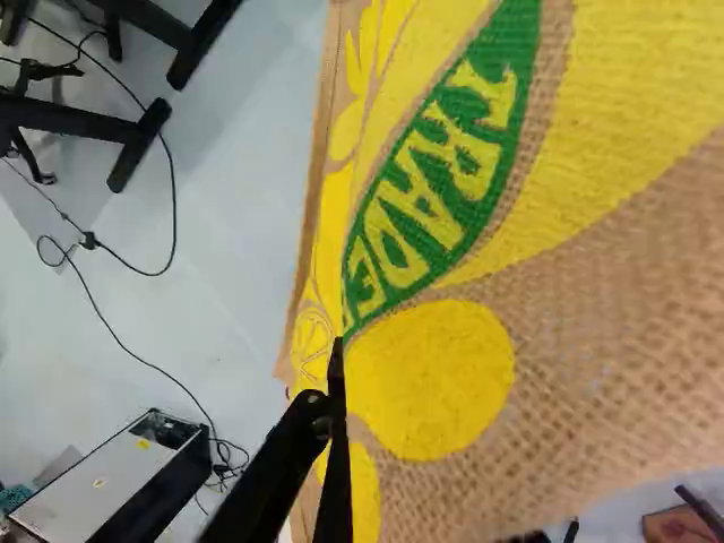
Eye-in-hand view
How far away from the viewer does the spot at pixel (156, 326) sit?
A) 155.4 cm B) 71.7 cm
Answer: A) 155.4 cm
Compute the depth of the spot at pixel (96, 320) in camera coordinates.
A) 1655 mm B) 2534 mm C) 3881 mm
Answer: A) 1655 mm
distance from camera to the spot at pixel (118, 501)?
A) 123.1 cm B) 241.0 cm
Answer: A) 123.1 cm
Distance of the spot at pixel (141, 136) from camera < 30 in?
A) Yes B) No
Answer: B) No
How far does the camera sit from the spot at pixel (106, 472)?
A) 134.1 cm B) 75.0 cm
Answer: A) 134.1 cm
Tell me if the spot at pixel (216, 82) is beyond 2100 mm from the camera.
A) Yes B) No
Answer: B) No
